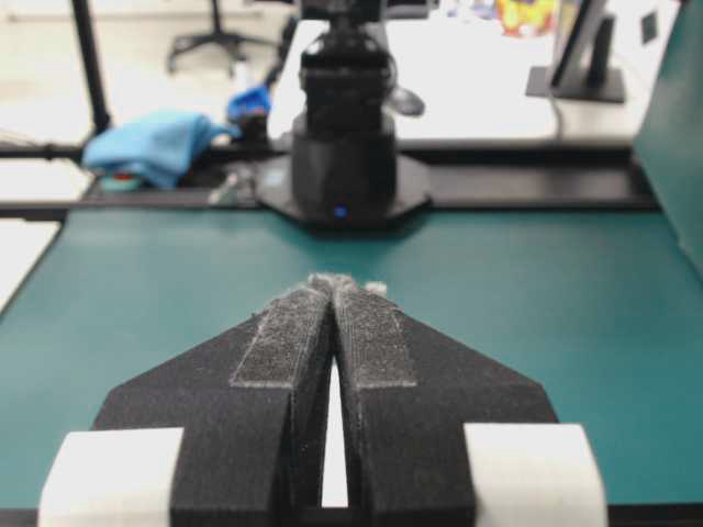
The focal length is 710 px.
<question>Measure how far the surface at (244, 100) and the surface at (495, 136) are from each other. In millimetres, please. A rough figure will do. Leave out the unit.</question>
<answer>1469</answer>
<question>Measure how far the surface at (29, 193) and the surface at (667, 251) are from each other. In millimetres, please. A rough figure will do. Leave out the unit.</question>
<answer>722</answer>
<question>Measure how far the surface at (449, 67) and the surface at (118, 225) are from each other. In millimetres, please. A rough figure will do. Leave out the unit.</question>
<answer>787</answer>
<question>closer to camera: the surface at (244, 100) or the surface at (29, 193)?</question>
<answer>surface at (29, 193)</answer>
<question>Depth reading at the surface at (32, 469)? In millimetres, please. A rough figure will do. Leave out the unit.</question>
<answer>490</answer>
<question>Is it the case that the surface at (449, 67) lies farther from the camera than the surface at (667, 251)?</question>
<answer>Yep</answer>
